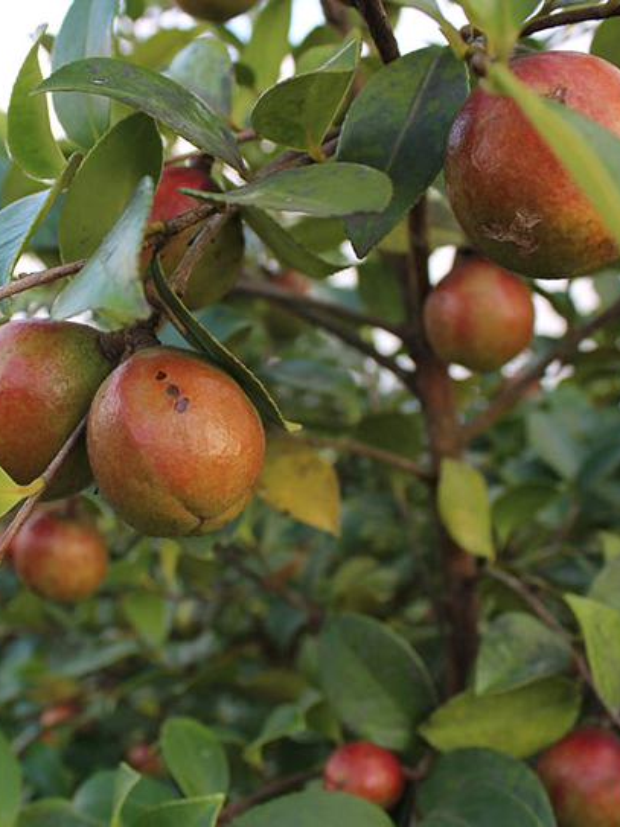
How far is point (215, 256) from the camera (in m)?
0.30
